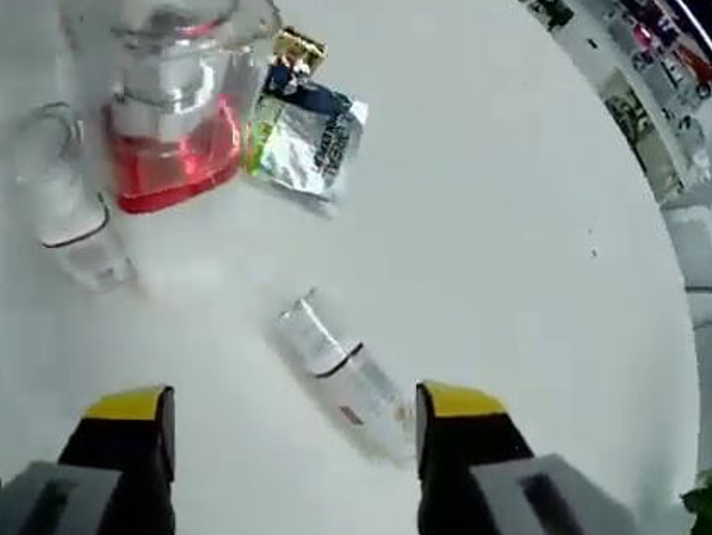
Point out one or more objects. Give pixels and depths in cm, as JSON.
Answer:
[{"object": "red-collared pump bottle", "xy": [165, 94], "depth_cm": 5.6}, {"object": "white worktop", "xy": [505, 145], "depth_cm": 36.5}]

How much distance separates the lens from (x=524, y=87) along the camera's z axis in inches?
17.96

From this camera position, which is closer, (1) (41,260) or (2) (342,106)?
(1) (41,260)

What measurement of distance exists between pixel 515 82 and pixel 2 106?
0.611m

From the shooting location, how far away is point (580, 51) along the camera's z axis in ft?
4.934

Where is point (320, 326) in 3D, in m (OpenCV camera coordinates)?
(-0.018, 0.031, 0.183)

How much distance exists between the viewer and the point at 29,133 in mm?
63

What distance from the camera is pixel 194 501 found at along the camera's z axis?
5.91 inches

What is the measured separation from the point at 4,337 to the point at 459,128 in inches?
16.12

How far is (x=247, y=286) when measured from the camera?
19.9 cm

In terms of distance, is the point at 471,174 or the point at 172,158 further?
the point at 471,174

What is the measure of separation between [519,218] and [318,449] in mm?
276

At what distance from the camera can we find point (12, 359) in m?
0.123

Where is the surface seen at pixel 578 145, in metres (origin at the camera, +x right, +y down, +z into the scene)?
(0.376, -0.184, 0.484)

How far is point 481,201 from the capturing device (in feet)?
1.022

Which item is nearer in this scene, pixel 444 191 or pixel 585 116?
pixel 444 191

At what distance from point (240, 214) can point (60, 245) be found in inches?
4.91

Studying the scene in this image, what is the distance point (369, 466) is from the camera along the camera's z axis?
0.200m
